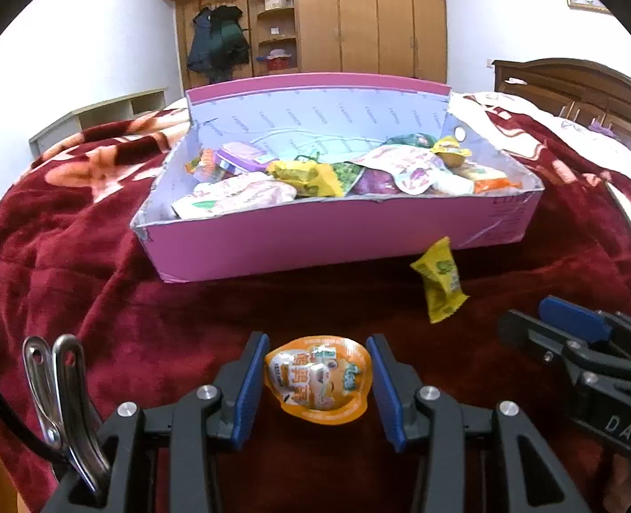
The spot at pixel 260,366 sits 10 cm from the camera.
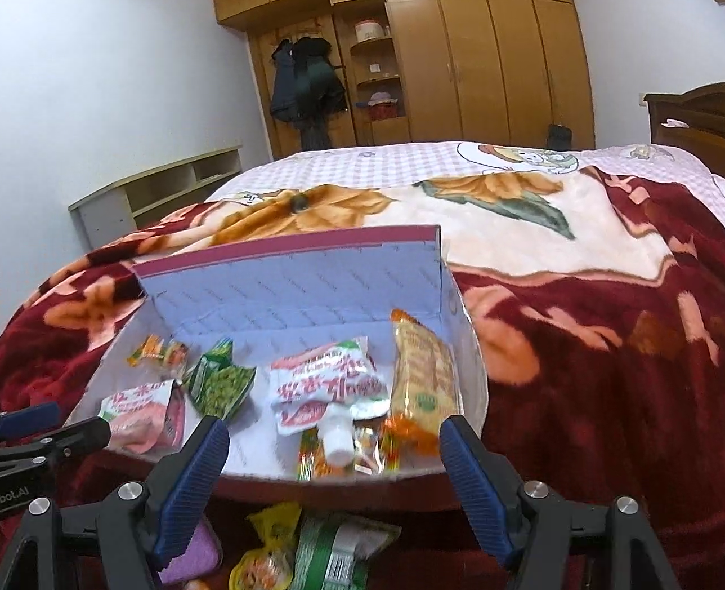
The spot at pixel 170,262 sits 27 cm from the camera.
